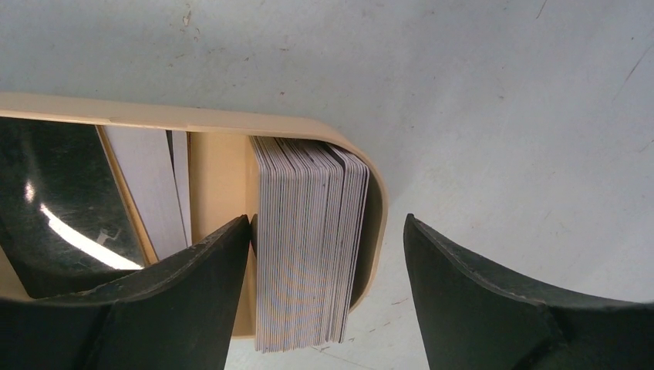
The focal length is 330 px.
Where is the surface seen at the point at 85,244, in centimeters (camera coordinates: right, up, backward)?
(-11.1, -2.7, -15.0)

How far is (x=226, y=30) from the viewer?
144 millimetres

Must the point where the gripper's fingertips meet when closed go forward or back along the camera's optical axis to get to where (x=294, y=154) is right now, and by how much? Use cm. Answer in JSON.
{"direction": "back", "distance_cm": 2.6}

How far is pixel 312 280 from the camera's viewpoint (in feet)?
0.432

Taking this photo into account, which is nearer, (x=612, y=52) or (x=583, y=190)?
(x=612, y=52)

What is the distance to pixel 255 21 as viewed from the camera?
0.475ft

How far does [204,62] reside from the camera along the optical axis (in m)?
0.147

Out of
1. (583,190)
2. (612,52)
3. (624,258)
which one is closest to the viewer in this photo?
(612,52)

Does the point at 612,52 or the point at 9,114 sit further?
the point at 612,52

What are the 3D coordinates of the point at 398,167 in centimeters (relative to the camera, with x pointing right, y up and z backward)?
(3.8, 1.0, -18.6)

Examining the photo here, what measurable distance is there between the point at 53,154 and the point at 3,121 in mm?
18

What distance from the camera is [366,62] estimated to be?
0.527 feet

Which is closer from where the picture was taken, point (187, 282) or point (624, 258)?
point (187, 282)

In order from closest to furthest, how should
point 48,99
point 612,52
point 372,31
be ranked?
point 48,99 < point 372,31 < point 612,52

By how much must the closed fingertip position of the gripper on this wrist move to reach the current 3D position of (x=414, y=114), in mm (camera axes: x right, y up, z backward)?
(46, 54, -26)

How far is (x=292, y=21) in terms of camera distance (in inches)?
5.81

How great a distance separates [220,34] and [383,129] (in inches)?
3.54

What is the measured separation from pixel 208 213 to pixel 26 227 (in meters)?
0.074

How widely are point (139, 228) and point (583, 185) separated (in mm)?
266

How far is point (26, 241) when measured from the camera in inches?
5.65

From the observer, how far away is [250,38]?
14.7cm

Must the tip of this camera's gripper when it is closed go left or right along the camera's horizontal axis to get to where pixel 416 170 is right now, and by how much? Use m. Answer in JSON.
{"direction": "right", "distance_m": 0.050}

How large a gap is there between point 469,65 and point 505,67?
0.072 feet

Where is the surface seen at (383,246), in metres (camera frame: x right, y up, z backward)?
(0.033, -0.038, -0.205)

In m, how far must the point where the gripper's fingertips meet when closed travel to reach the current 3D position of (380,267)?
0.078

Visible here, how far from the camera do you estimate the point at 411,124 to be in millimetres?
177

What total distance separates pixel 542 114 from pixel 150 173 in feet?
0.692
